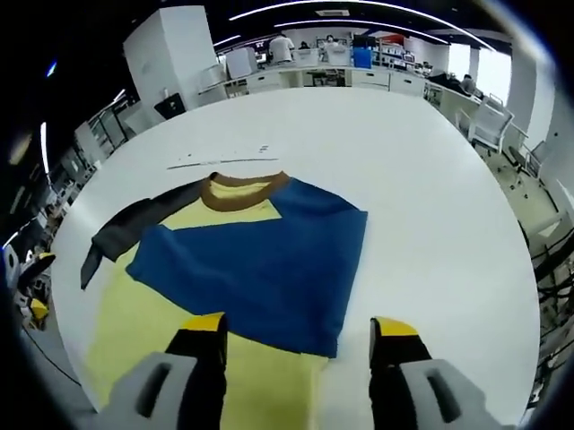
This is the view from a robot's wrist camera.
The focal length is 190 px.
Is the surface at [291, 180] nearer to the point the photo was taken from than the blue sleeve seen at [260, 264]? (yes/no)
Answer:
no
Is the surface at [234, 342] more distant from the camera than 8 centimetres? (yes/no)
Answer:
yes
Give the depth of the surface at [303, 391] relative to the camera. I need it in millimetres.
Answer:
108 millimetres or so.
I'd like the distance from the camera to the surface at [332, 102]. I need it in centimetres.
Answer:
About 46.8 centimetres from the camera.
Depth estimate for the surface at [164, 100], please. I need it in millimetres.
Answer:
Somewhere near 1552 millimetres.
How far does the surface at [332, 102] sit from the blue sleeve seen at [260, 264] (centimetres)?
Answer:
52.9 centimetres
